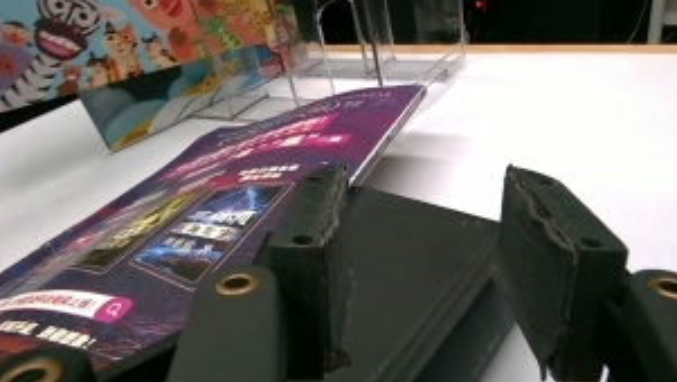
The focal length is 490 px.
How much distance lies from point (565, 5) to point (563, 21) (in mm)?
55

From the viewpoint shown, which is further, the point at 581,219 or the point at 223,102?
the point at 223,102

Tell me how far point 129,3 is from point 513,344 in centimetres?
39.1

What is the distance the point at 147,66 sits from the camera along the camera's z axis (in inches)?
16.85

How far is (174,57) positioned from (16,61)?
0.115 m

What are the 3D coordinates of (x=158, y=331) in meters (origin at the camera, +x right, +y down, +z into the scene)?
(-0.057, 0.045, 0.162)

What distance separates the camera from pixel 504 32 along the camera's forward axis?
6.534ft

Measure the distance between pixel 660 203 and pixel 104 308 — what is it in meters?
0.244

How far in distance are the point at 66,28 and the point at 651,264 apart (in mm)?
414

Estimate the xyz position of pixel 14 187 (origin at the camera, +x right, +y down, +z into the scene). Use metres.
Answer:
(-0.261, -0.003, 0.419)

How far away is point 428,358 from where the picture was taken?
139 mm

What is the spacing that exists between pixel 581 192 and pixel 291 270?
0.215m

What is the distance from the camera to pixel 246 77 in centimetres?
49.1

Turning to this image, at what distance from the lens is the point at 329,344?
0.262ft

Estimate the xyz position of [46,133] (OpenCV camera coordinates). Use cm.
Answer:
(-29.6, -5.8, 52.5)

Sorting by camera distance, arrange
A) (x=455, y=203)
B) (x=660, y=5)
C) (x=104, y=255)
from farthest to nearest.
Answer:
(x=660, y=5) → (x=455, y=203) → (x=104, y=255)

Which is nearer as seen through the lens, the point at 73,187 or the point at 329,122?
the point at 329,122

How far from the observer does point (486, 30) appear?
6.584 feet

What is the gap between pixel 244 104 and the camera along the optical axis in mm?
462

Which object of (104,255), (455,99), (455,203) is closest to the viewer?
(104,255)

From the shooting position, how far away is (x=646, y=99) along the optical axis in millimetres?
308

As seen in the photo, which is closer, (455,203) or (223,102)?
(455,203)

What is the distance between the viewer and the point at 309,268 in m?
0.076
